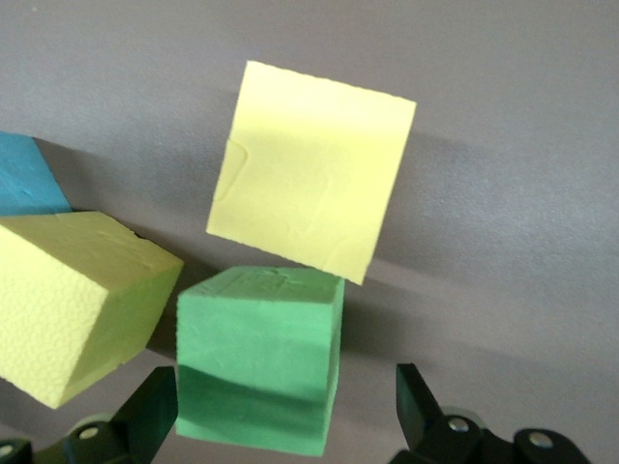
fingertip distance (the green block at pixel <261, 328>): 0.038 meters
the yellow block at pixel <314, 149> relative offset (hand frame): 0.012 meters right / 0.092 meters up / 0.026 meters back
